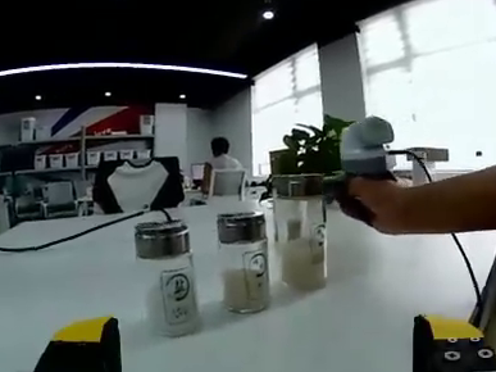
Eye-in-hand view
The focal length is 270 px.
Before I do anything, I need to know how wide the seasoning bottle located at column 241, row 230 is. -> 1.6 in.
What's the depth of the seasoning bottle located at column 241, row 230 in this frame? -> 8.9 in.
